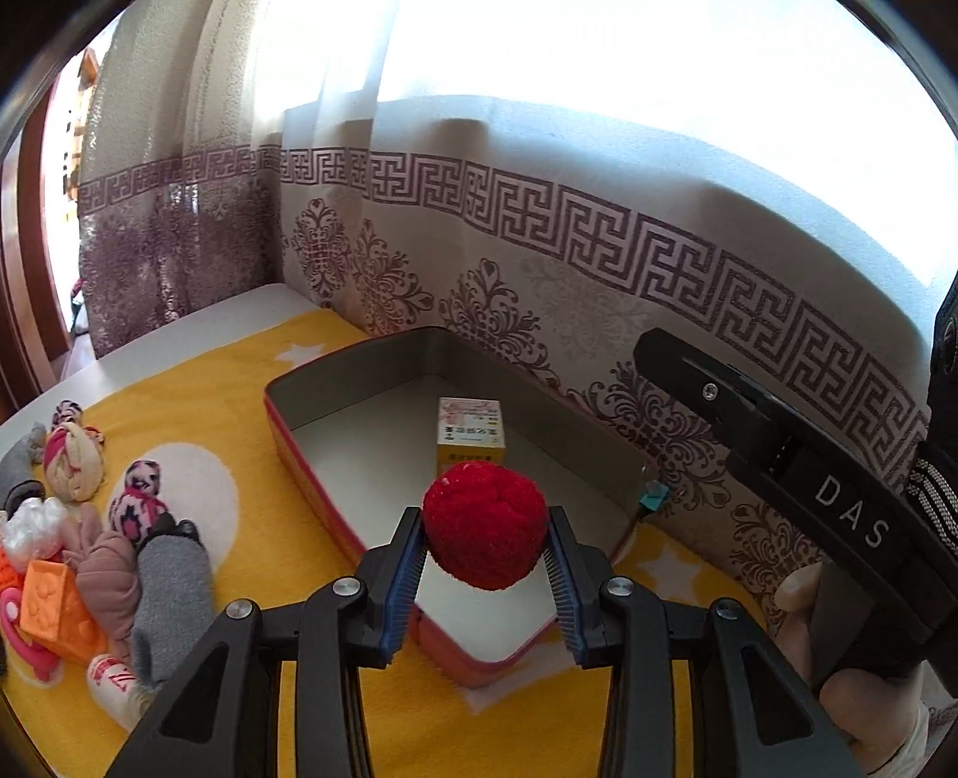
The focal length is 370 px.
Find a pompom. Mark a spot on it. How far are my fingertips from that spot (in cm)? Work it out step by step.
Where the fingertips would meet: at (484, 517), depth ≈ 13.1 cm
Pompom: at (485, 524), depth ≈ 9.8 cm
Ahead = object depth − fingertip depth = 9.8 − 13.1 = -3.3 cm
Right of the fingertips ≈ 0.0 cm
Down from the fingertips ≈ -0.7 cm
Distance = √(ahead² + right² + down²) = √((-3.3)² + 0.0² + (-0.7)²) = 3.4 cm
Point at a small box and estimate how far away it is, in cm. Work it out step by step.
Pixel: (470, 434)
Edge pixels: (437, 436), (504, 439)
Size in the image = √((504 − 437)² + (439 − 436)²) = 67 px
Physical size ≈ 4.5 cm
Depth = focal length × physical size / size in the image = 370 × 4.5 / 67 = 24.9 cm
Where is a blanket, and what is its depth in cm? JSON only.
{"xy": [240, 371], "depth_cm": 33.0}
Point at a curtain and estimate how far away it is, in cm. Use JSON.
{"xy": [599, 288], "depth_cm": 20.2}
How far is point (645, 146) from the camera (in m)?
0.14
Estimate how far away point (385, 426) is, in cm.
30.5
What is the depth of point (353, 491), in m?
0.25
